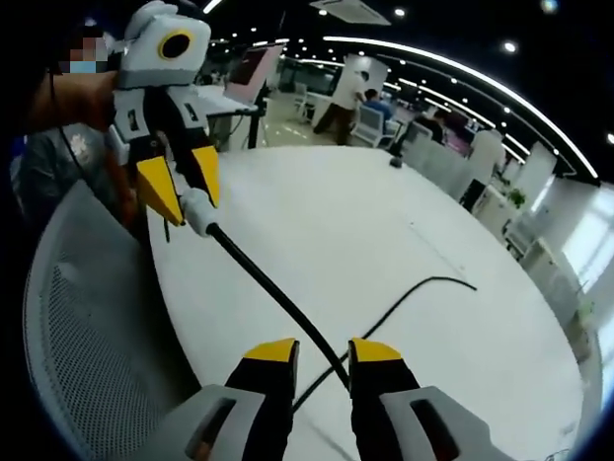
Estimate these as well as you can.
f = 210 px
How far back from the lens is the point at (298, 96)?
around 379.3 centimeters
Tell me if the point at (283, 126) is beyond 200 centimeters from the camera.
yes
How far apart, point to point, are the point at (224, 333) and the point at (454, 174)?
around 132.4 centimeters
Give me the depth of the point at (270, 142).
around 276.5 centimeters
